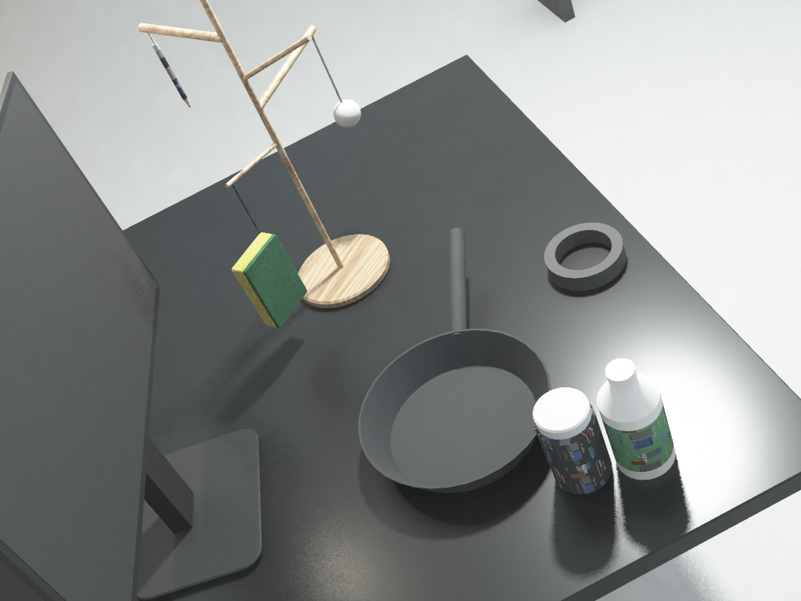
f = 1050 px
the bottle near (x=635, y=422), width
Measure in centimetres. Reply in plain English.
roughly 6.4 cm
Tell me the width of the jar near (x=572, y=440) in the real world. Measure in centimetres. Reply in plain English.
The jar near (x=572, y=440): about 6.3 cm.
Estimate, in the real 3D scene, the distance from the jar near (x=572, y=440) to the pan near (x=454, y=402). Measure in centimetres. Reply in plain English.
24.6 cm
